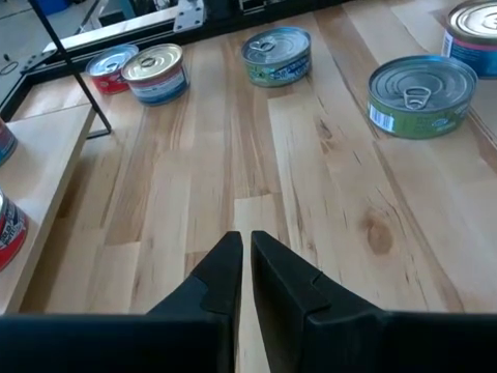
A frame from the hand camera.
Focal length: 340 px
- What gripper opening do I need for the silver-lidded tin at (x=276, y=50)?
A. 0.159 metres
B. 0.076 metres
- B. 0.076 metres
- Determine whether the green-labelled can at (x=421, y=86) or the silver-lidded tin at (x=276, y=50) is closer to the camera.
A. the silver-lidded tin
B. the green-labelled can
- B. the green-labelled can
